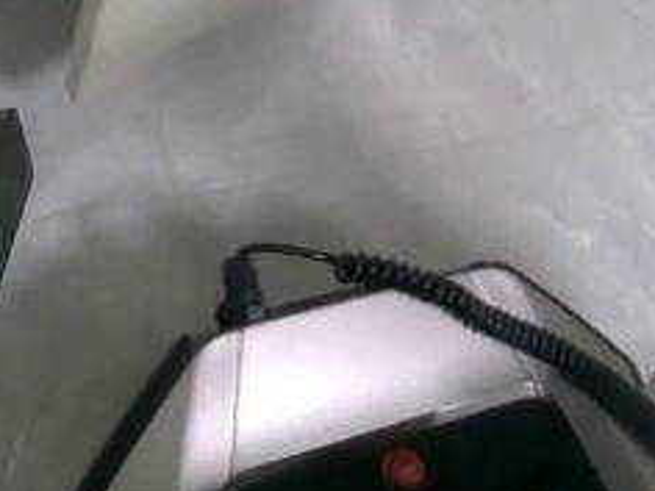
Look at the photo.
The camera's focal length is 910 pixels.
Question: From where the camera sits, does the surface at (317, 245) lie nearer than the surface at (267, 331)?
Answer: no

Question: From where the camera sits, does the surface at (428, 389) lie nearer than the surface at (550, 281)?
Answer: yes

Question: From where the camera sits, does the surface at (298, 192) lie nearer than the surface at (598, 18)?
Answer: yes

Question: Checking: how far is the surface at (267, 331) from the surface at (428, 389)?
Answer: 123 millimeters

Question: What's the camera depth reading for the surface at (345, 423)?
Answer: 626 millimeters

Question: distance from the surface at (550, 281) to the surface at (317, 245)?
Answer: 260 millimeters

